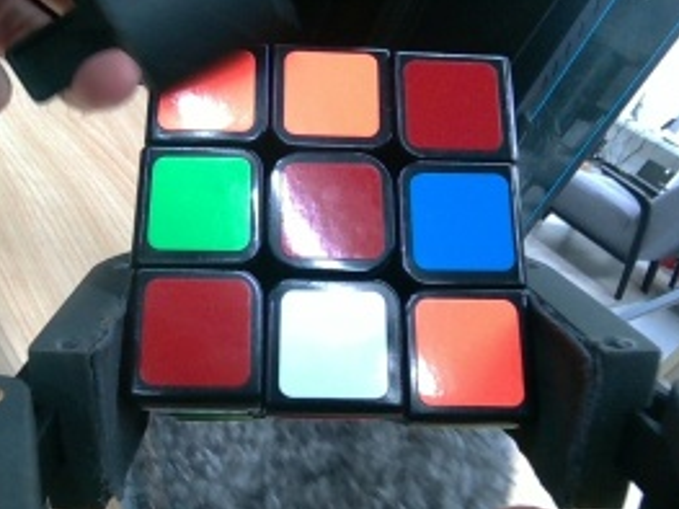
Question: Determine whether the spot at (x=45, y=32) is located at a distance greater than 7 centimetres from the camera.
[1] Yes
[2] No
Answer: [1] Yes

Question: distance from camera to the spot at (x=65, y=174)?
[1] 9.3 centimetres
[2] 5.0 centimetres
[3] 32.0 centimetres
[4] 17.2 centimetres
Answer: [3] 32.0 centimetres

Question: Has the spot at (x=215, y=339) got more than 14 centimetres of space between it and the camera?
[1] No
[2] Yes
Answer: [1] No

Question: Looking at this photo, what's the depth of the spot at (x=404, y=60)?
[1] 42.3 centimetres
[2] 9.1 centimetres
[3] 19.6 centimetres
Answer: [2] 9.1 centimetres

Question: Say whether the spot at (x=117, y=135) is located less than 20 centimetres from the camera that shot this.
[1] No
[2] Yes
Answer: [1] No

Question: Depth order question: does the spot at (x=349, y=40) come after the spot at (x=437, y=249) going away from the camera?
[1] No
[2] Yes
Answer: [2] Yes

